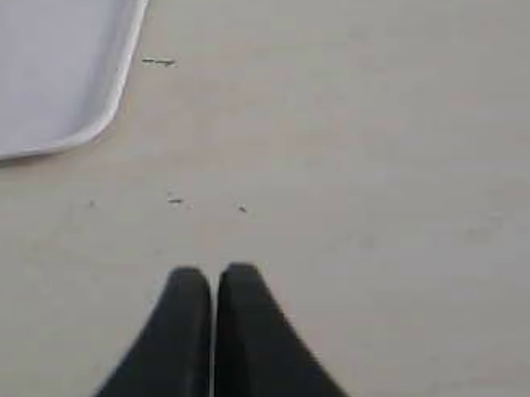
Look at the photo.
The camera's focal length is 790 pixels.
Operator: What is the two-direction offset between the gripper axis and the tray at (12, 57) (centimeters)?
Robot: left by 12.8 / down by 7.4
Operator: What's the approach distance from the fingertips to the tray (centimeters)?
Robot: 39.5
